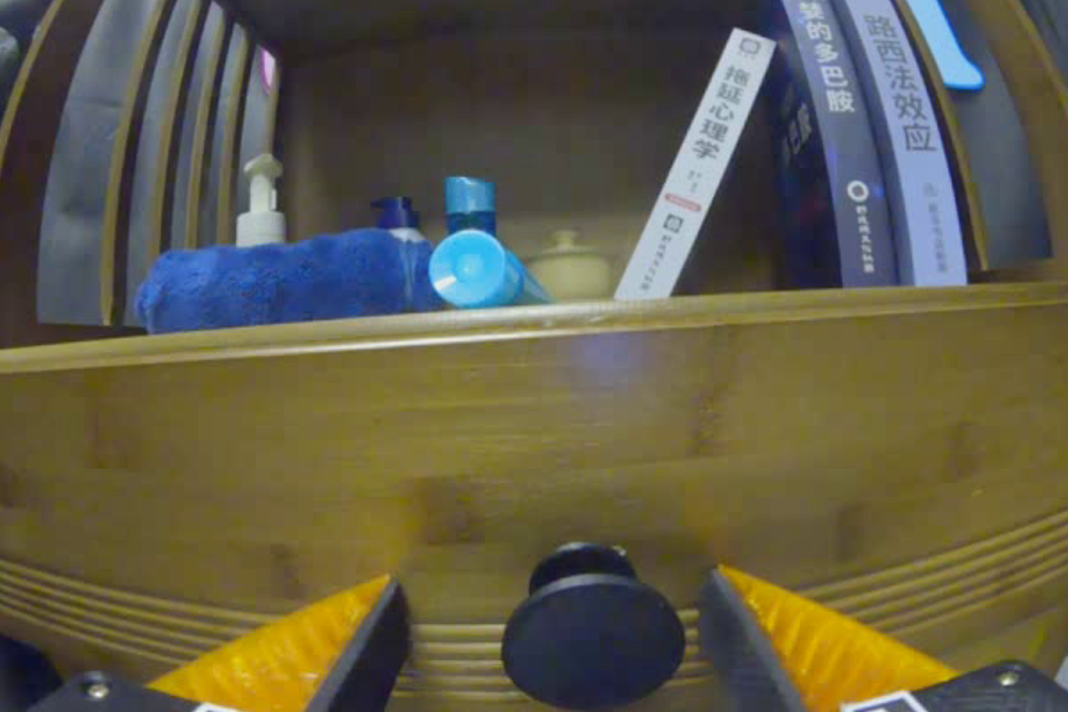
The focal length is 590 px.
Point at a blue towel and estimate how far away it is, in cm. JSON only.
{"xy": [347, 274], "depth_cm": 30.9}
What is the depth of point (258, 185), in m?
0.445
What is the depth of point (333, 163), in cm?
53.2
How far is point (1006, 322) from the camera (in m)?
0.170
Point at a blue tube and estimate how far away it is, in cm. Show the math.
Pixel: (482, 279)
Edges: (430, 268), (525, 268)
Size in the image = 525 − 430 = 95 px
True size ≈ 3.9 cm
Distance = focal length × true size / size in the image = 590 × 3.9 / 95 = 24.2 cm
